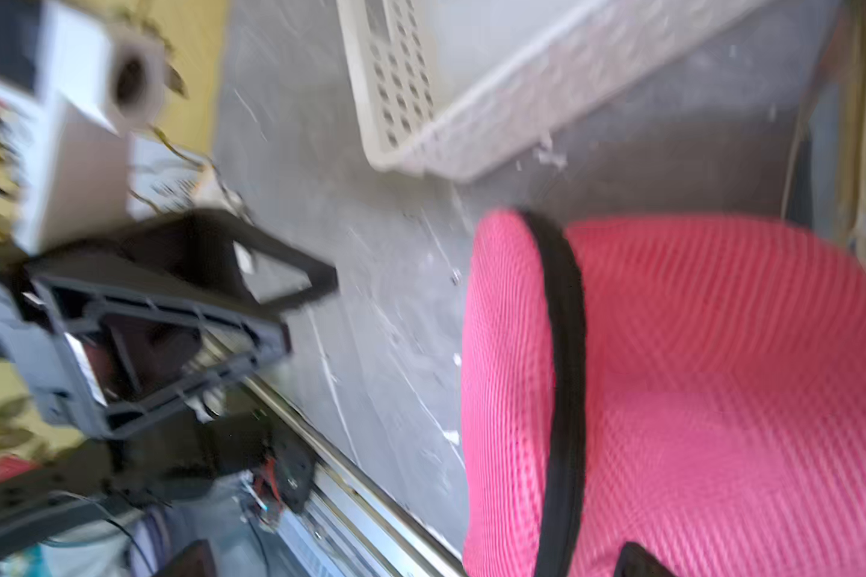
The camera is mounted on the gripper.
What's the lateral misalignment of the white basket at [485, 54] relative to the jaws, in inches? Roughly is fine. right 2 in
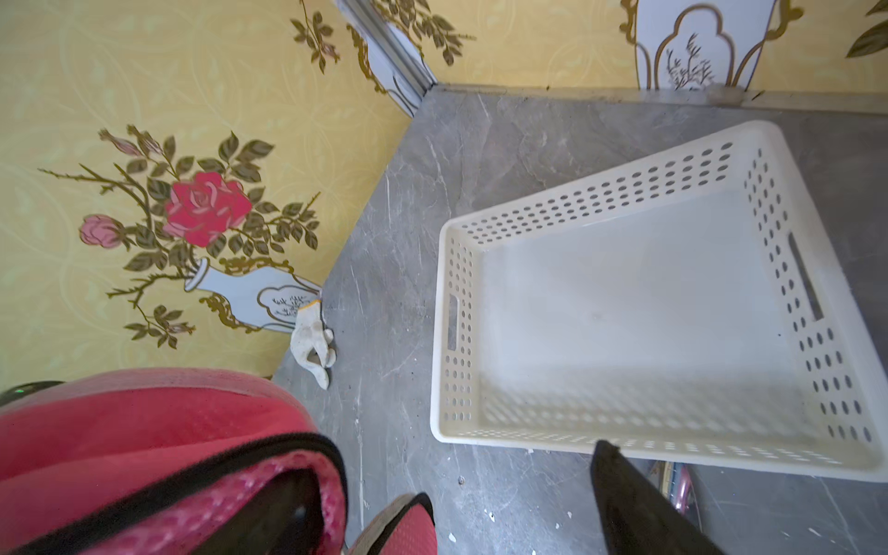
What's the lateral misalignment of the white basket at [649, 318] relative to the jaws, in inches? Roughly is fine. right 8 in
